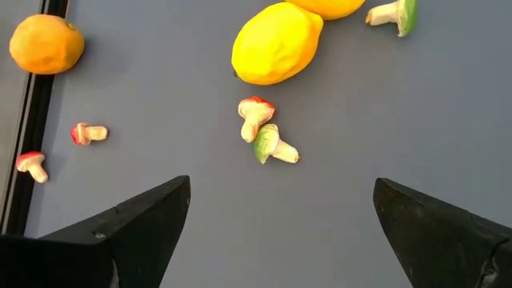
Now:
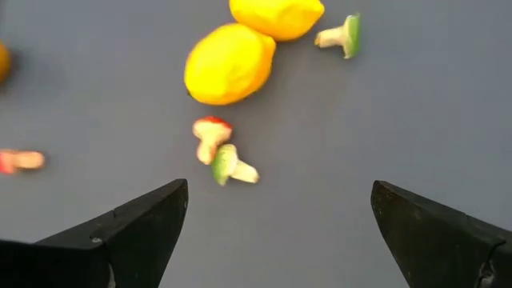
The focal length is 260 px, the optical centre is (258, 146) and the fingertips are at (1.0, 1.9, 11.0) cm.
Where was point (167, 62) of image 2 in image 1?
[217, 44]
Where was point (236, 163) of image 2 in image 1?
[277, 143]
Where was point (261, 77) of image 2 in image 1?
[306, 57]
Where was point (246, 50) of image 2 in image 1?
[292, 30]
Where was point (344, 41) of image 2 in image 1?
[399, 17]
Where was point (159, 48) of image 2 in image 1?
[210, 30]
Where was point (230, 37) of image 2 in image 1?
[277, 16]
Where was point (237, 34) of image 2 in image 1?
[284, 12]
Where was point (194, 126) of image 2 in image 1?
[239, 106]
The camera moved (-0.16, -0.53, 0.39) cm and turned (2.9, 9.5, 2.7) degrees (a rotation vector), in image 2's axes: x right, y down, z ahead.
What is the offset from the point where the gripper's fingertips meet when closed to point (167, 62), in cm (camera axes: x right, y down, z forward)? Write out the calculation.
Same point in image 1: (217, 44)
Lens distortion: small
With the camera's turn undone = (217, 44) rotated by (-2.9, -9.5, -2.7) degrees = (168, 58)
Parallax in y = 58 - 62 = -4 px, too small to triangulate
Depth ≈ 23.6 cm
Right of the camera = (x - centre x) × depth / focal length = (167 - 258) × 23.6 / 260 = -8.3 cm
Down from the camera = (y - centre y) × depth / focal length = (62 - 146) × 23.6 / 260 = -7.6 cm
Offset = (right, down, depth) - fingertips = (-8.3, -7.6, 23.6) - (1.0, 1.9, 11.0) = (-9.3, -9.5, 12.6) cm
Would the fingertips close on that exact spot? no
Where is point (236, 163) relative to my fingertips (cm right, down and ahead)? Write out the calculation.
Same point in image 1: (277, 143)
Lens distortion: small
With the camera's turn undone = (277, 143) rotated by (-2.9, -9.5, -2.7) degrees = (234, 156)
Parallax in y = 156 - 163 = -7 px, too small to triangulate
Depth ≈ 19.6 cm
Right of the camera = (x - centre x) × depth / focal length = (236 - 258) × 19.6 / 260 = -1.7 cm
Down from the camera = (y - centre y) × depth / focal length = (163 - 146) × 19.6 / 260 = 1.3 cm
Offset = (right, down, depth) - fingertips = (-1.7, 1.3, 19.6) - (1.0, 1.9, 11.0) = (-2.7, -0.6, 8.6) cm
Would the fingertips close on that exact spot? no
